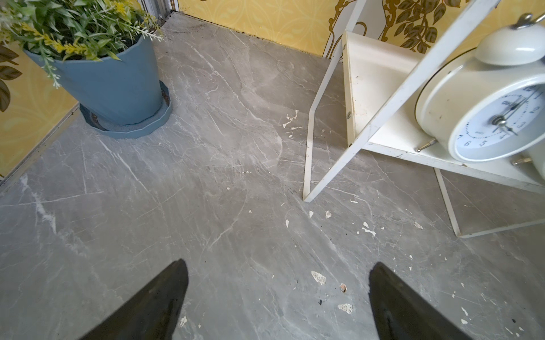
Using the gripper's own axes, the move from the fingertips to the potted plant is eight inches left, four inches up and seven inches forward.
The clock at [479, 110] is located seven inches from the end effector's fingertips.
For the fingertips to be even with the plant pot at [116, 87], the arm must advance eight inches.
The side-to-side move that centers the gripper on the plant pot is eight inches left.
